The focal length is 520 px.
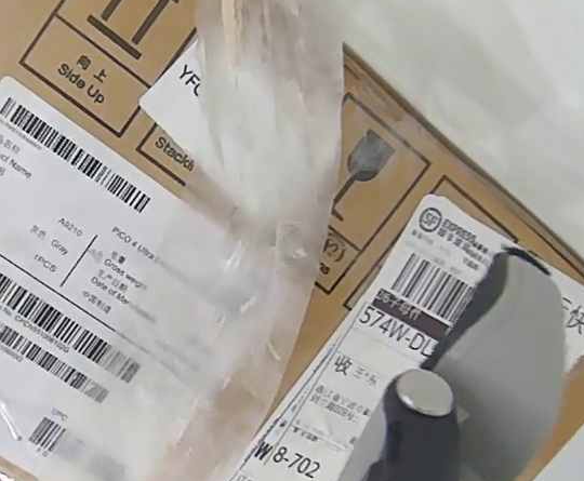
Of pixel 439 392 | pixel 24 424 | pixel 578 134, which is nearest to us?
pixel 439 392

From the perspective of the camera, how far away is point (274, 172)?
14.6cm

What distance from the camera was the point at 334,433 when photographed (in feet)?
0.56

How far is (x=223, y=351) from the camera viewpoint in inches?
5.98

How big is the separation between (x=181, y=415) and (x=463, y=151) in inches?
4.44

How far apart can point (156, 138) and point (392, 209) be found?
0.233ft

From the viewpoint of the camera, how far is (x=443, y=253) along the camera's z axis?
0.17 meters

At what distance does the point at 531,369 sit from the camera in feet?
0.29

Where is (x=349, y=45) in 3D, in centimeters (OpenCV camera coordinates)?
(1.5, -5.0, 14.4)

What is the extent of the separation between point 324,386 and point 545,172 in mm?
84

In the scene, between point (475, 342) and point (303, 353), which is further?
point (303, 353)

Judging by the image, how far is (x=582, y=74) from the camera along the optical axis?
0.324ft

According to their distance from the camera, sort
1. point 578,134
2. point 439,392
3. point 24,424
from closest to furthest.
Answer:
point 439,392, point 578,134, point 24,424

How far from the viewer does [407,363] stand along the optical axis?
0.561 feet

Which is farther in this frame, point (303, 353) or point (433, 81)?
point (303, 353)

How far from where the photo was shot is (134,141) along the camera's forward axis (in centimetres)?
13.8

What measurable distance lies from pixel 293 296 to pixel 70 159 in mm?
74

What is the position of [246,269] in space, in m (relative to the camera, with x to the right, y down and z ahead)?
(-0.014, 0.011, 0.151)

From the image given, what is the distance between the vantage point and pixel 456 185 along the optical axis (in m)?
0.17

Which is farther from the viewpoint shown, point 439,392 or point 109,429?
point 109,429

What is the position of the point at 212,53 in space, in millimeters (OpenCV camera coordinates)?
(-21, -48, 137)

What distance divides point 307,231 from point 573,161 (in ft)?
0.21

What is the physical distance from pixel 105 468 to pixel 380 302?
0.10 metres
